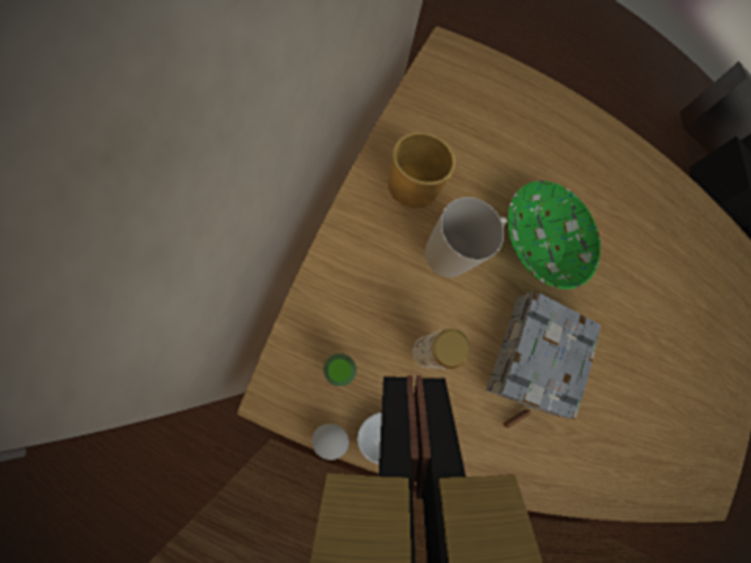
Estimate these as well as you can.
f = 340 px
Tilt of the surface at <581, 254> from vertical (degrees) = 47
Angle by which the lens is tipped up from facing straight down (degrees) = 14
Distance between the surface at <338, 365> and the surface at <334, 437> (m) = 0.12
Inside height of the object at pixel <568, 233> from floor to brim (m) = 0.05
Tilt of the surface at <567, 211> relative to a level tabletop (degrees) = 44
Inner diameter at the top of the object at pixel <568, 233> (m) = 0.21
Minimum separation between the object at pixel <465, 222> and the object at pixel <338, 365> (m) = 0.20
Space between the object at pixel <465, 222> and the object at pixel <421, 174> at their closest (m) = 0.05
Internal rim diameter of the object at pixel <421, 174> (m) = 0.10
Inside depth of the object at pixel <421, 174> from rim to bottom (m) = 0.09
